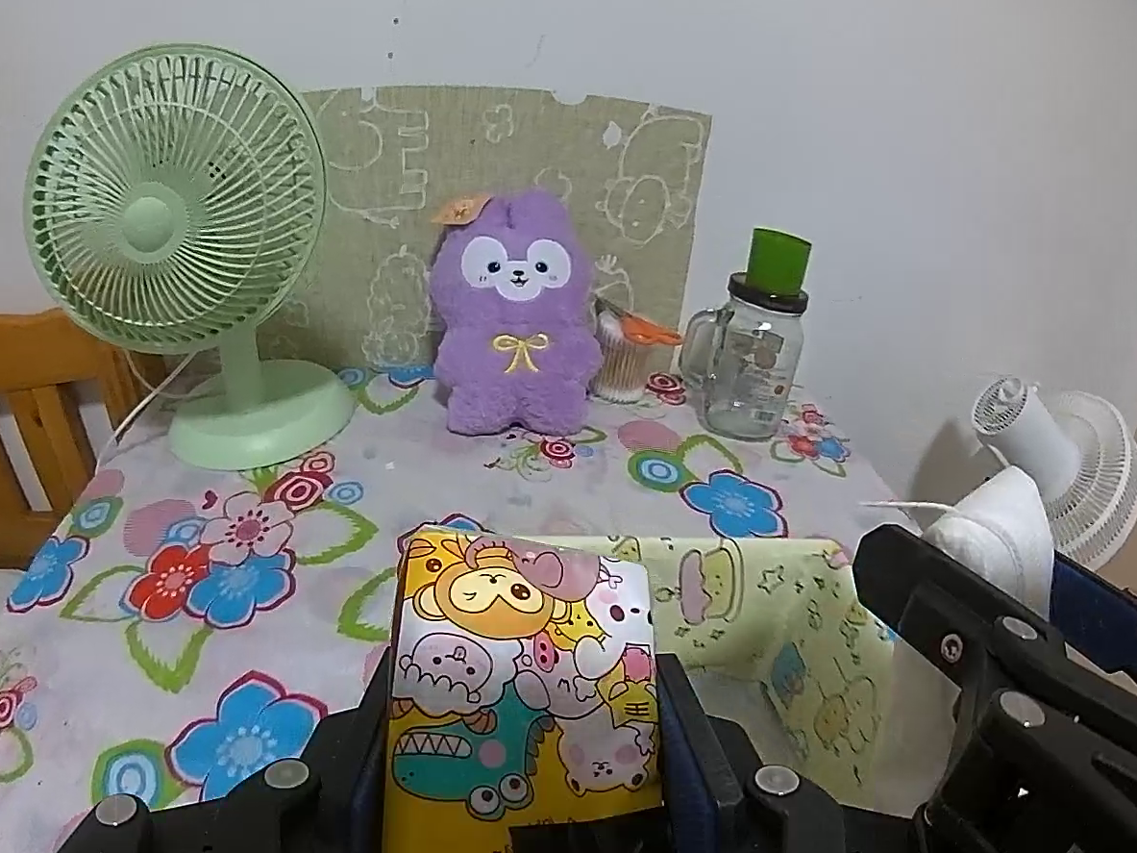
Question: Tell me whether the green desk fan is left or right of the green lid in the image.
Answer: Left.

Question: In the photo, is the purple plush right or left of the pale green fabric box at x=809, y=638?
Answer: Left.

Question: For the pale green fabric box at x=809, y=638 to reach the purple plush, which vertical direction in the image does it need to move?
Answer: Up.

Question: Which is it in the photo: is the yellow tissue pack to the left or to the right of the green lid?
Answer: Left.

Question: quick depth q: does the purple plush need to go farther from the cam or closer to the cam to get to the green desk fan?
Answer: Closer.

